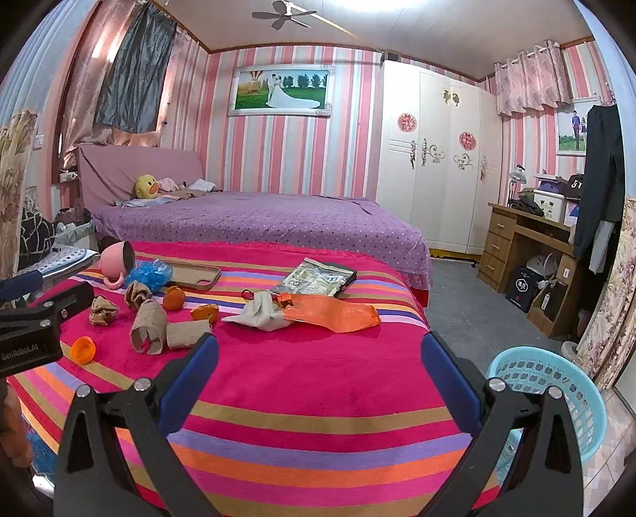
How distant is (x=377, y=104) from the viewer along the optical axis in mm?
2434

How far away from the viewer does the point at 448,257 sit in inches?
101.35

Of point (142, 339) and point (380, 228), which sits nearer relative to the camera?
point (142, 339)

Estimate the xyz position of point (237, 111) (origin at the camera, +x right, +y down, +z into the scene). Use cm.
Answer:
(-105.9, -195.6, 264.8)

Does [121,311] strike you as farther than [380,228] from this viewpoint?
No

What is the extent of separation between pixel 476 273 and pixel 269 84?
3.327m

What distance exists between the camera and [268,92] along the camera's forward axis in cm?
256.2

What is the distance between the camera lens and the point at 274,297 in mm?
356

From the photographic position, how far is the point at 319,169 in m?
2.919

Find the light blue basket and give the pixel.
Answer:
[557, 381]

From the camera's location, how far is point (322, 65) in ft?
7.939

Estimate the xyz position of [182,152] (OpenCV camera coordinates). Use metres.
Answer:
(-1.661, -1.329, 2.439)

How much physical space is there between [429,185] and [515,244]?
113.0cm

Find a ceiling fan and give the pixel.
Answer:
[284, 15]

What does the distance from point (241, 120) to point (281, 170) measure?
35.59 inches

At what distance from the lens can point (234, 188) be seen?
300.5cm

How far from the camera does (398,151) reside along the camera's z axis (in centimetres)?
224.5

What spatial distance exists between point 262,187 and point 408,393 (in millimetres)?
3099

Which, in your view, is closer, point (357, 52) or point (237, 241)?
point (237, 241)
